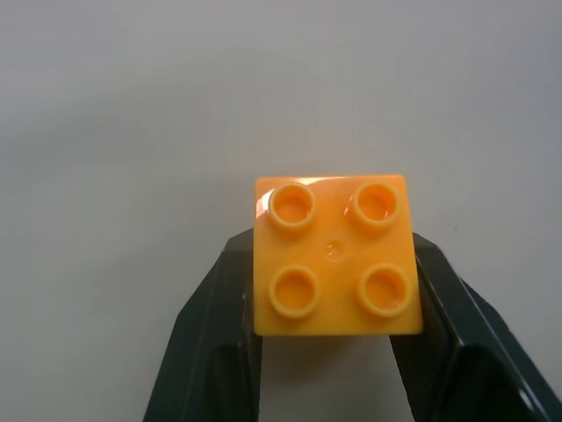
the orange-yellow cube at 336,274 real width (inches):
1.3
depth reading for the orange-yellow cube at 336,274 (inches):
2.9
